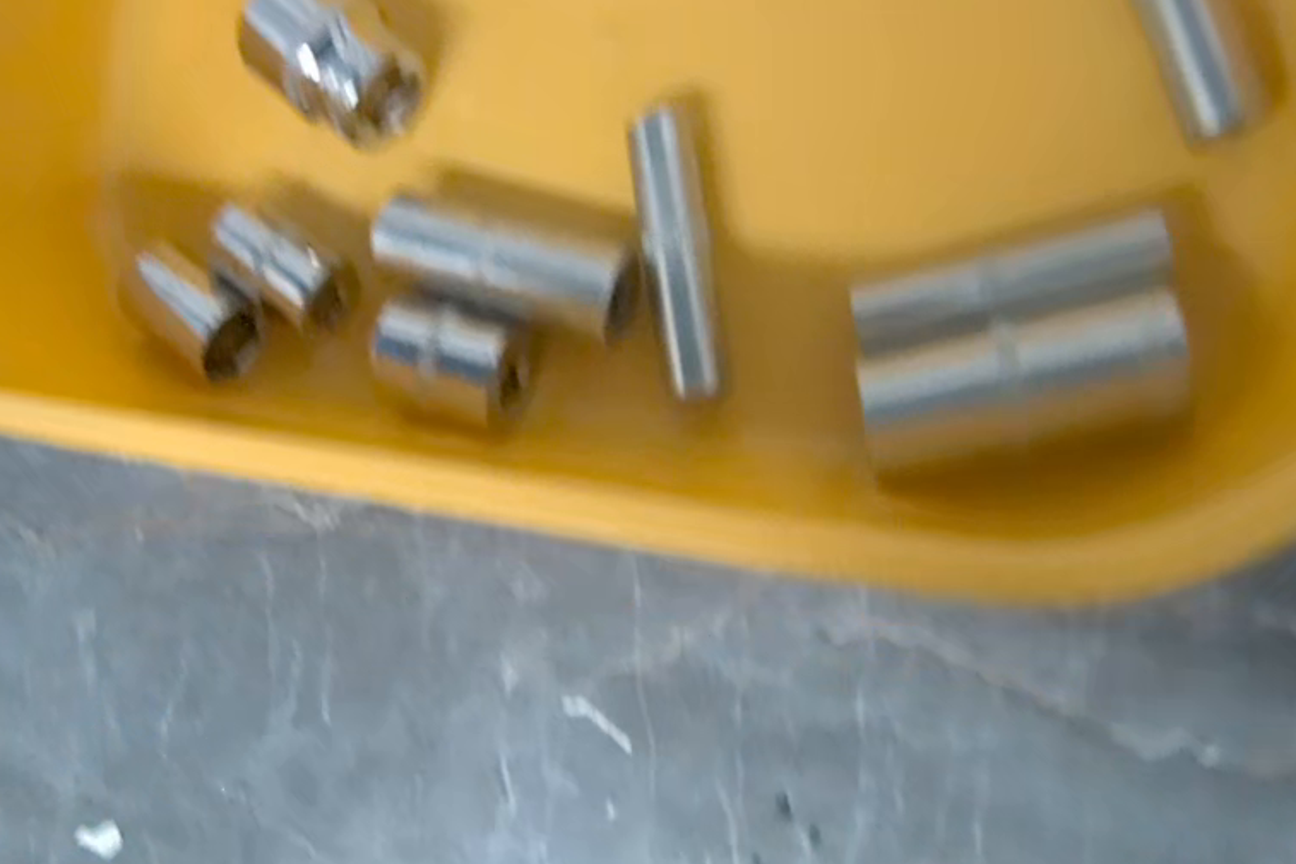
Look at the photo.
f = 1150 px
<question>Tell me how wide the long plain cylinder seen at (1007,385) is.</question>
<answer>1.7 centimetres</answer>
